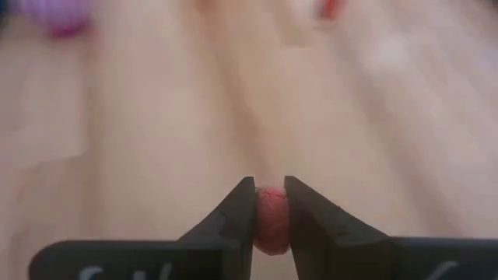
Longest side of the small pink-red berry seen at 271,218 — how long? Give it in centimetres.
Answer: The overall length of the small pink-red berry seen at 271,218 works out to 2.4 centimetres.
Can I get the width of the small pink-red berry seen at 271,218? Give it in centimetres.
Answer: The small pink-red berry seen at 271,218 is roughly 1.1 centimetres across.
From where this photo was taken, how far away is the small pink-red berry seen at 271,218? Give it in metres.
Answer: Seen from the camera, the small pink-red berry seen at 271,218 lies at a depth of 0.089 metres.
